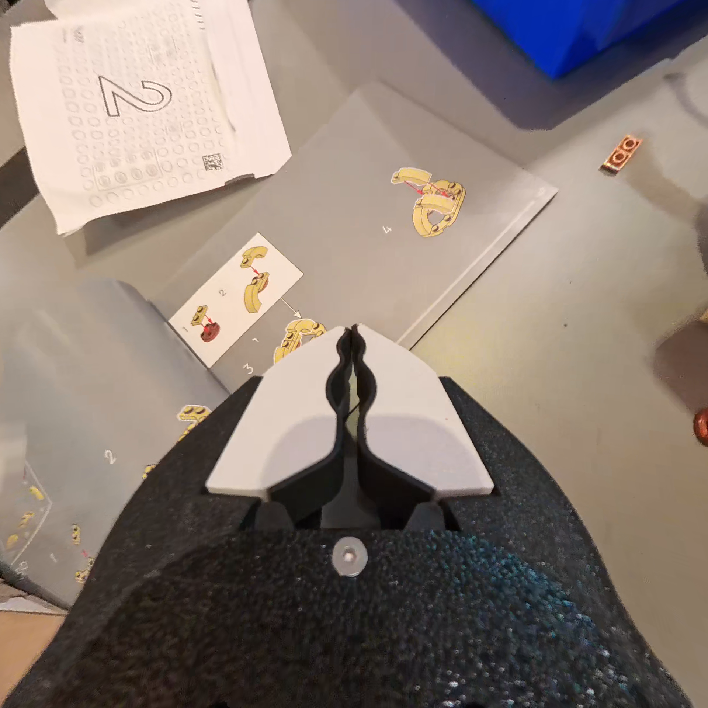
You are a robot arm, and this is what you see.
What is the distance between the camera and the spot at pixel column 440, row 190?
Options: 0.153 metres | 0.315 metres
0.153 metres
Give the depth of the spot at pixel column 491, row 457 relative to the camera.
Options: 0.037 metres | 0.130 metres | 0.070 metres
0.070 metres
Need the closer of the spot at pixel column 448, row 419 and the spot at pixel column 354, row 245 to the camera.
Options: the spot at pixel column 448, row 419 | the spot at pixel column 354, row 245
the spot at pixel column 448, row 419
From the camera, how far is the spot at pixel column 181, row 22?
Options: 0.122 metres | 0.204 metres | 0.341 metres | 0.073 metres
0.204 metres
